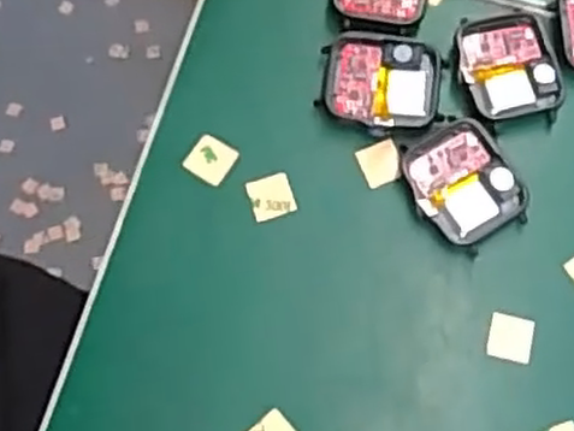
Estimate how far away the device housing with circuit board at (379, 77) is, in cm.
33.5
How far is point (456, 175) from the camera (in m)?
0.321
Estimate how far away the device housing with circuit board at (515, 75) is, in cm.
34.2
